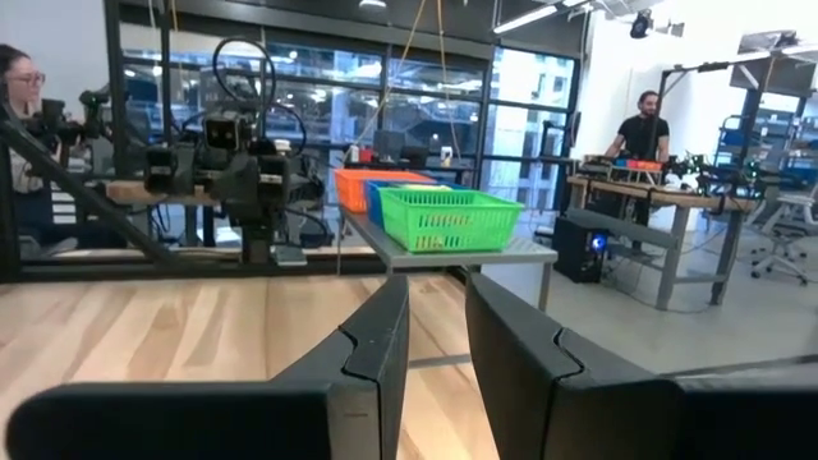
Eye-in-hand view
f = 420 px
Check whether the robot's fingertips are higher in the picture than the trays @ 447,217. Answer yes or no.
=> No.
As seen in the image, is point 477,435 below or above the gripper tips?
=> Below.
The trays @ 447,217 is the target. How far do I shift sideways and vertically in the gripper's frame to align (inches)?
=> 1.4 to the right / 3.8 down
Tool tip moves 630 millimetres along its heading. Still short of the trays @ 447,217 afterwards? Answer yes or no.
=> No.
